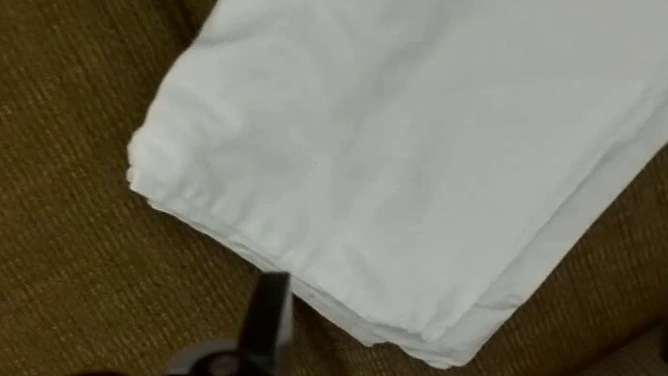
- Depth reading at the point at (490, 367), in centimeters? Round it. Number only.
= 35
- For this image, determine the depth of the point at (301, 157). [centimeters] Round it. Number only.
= 31
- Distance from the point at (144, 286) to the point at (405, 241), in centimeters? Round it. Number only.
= 13
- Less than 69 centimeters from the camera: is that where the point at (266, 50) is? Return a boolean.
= true
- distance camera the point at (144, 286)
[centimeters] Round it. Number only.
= 34
